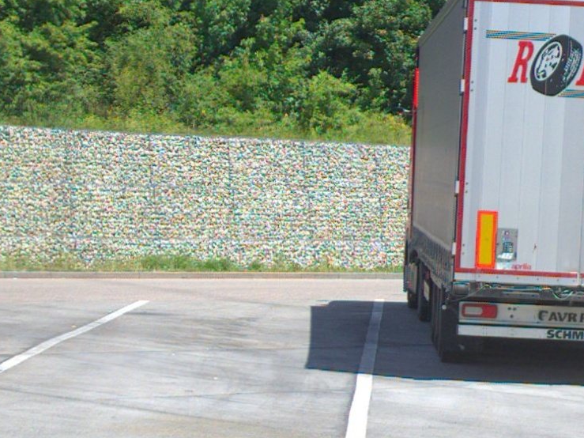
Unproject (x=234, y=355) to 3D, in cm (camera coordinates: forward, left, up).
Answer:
(2877, 61, -144)

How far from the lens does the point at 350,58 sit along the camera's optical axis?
59.6m

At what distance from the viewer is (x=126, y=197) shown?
5112 centimetres

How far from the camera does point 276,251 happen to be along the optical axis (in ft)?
175

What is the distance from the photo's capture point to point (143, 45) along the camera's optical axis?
5572 centimetres

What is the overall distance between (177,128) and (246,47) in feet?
15.1

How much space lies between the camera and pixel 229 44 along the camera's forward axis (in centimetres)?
5698

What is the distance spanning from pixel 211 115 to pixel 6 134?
28.1 ft

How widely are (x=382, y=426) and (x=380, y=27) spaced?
1537 inches

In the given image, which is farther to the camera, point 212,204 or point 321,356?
point 212,204

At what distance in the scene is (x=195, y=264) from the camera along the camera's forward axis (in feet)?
166

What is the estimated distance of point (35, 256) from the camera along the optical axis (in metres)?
49.2

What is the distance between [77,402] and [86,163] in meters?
28.1

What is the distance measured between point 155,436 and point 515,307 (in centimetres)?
749

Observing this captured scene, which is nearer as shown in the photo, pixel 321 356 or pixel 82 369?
pixel 82 369

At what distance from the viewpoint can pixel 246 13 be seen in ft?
186

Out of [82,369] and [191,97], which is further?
[191,97]

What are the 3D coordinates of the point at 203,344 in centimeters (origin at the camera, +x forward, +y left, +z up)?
(3025, 99, -139)

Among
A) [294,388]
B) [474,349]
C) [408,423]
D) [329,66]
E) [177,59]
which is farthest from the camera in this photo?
[329,66]

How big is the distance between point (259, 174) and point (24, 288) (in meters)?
12.4

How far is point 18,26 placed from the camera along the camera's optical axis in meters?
52.3

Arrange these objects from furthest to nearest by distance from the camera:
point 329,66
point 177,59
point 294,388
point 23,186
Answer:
point 329,66, point 177,59, point 23,186, point 294,388

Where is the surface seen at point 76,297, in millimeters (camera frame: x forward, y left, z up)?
(40129, 3187, -1150)
